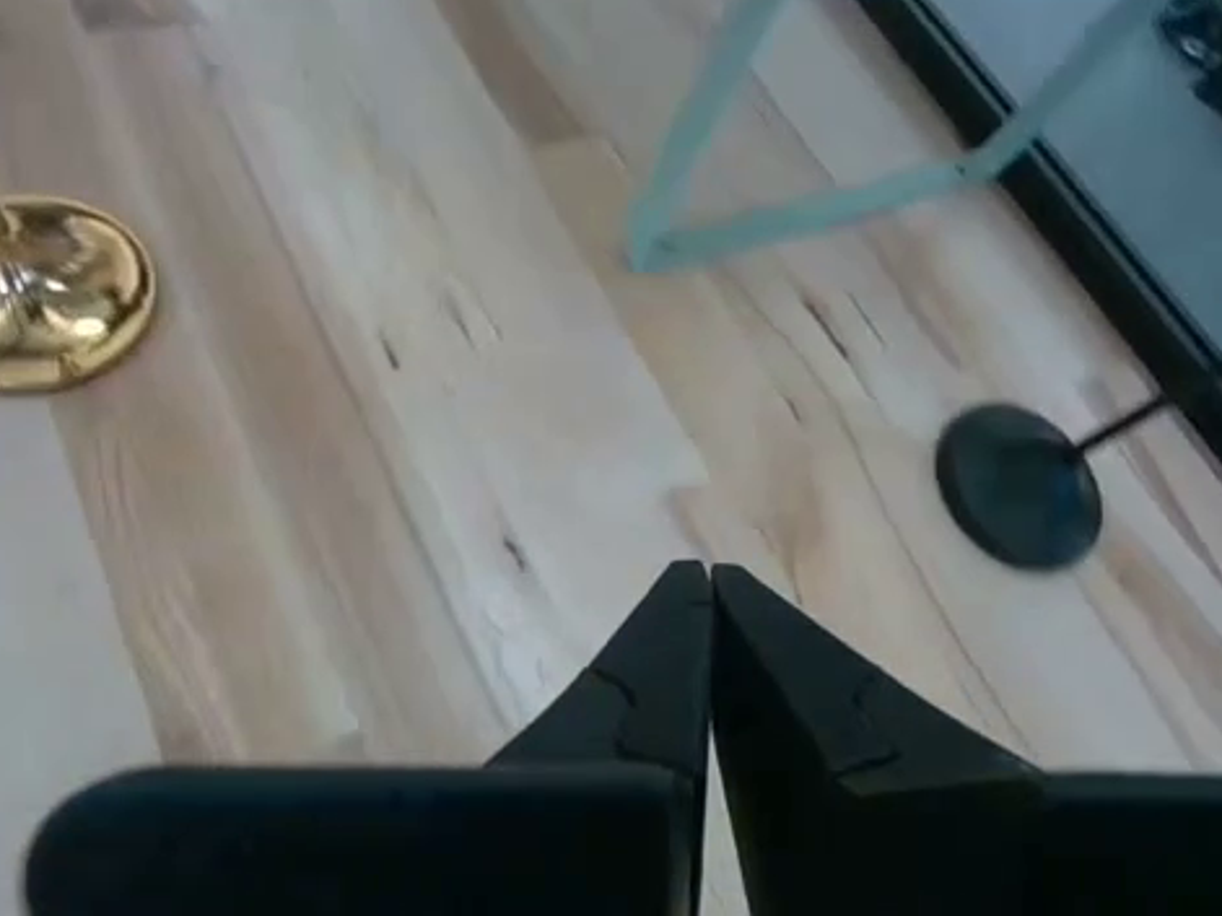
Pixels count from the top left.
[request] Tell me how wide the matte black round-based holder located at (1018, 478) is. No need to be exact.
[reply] Approximately 7 cm
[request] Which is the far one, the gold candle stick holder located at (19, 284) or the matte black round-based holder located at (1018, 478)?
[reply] The matte black round-based holder
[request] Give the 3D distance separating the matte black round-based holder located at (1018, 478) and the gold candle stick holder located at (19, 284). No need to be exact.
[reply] Approximately 32 cm
